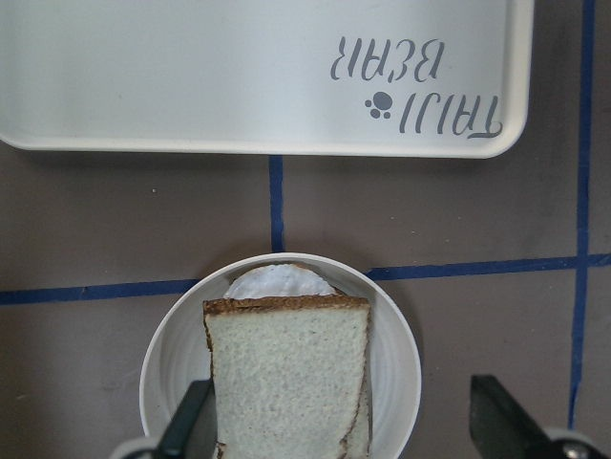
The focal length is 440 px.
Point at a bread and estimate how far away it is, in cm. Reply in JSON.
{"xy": [289, 353], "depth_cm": 29.3}
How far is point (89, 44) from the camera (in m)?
0.30
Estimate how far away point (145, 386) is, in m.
0.30
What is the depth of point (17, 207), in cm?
30.7
